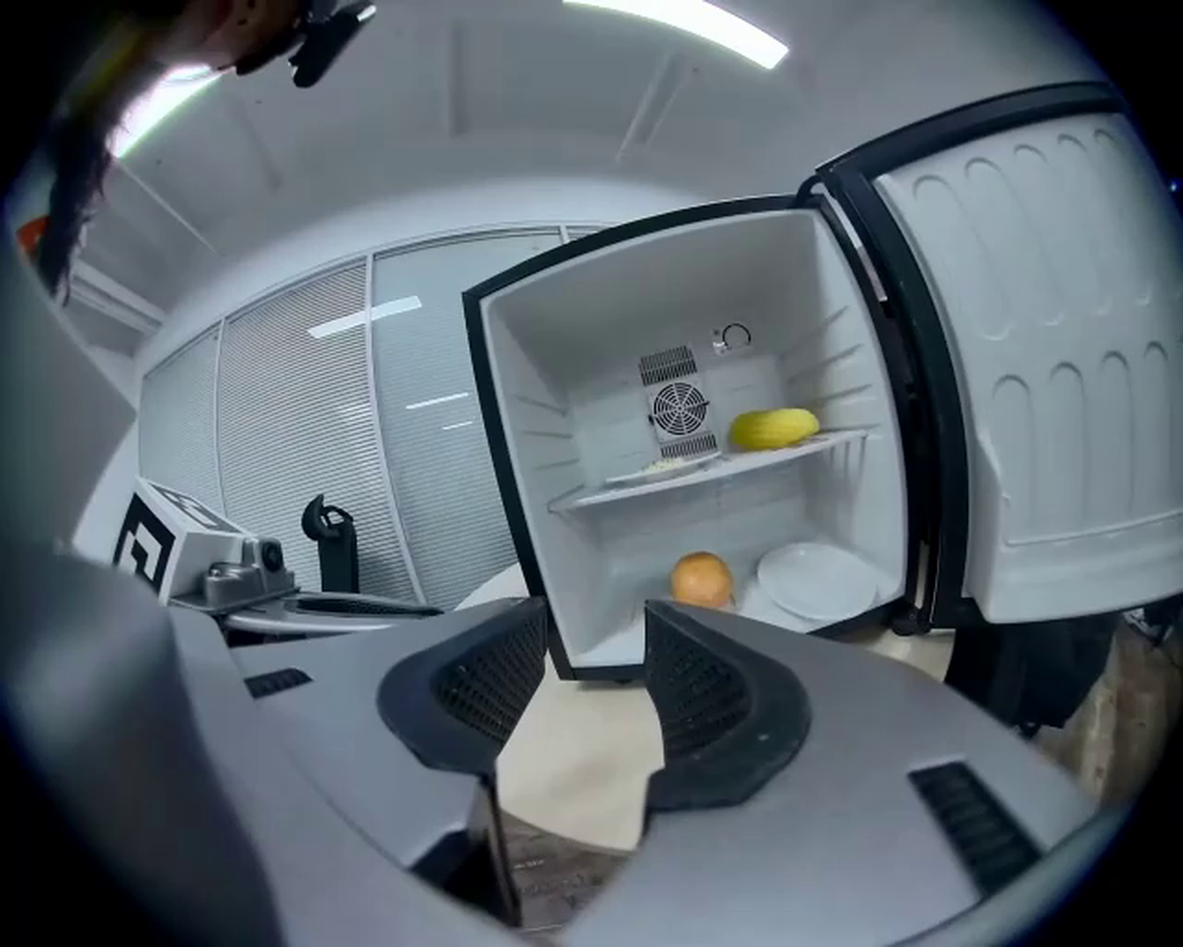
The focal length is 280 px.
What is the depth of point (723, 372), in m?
0.401
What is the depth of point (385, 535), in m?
1.071
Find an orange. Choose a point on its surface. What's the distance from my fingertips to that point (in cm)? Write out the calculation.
Where the fingertips would meet: pixel (577, 599), depth ≈ 10.7 cm
Orange: pixel (699, 578), depth ≈ 28.3 cm
Forward = object depth - fingertip depth = 28.3 - 10.7 = 17.6 cm
Right of the fingertips ≈ 12.2 cm
Down from the fingertips ≈ 6.7 cm
Straight-line distance = √(forward² + right² + down²) = √(17.6² + 12.2² + 6.7²) = 22.4 cm
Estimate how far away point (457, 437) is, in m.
1.184
